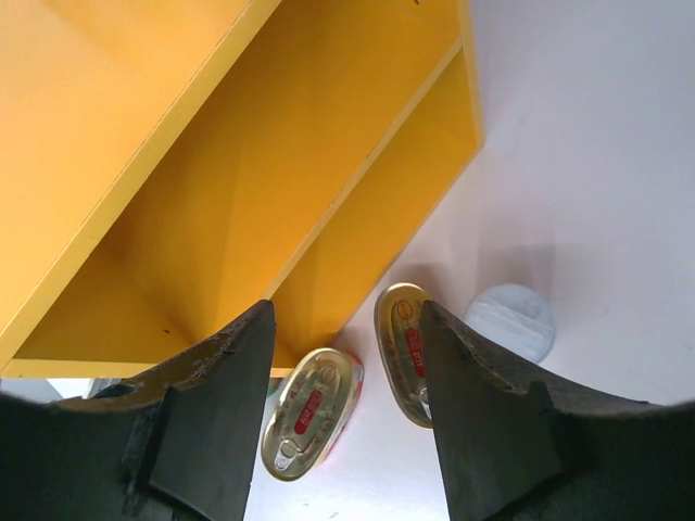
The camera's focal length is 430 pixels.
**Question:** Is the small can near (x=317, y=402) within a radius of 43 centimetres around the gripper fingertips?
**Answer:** yes

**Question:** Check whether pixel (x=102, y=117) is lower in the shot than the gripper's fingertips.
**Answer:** no

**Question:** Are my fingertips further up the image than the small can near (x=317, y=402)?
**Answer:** yes

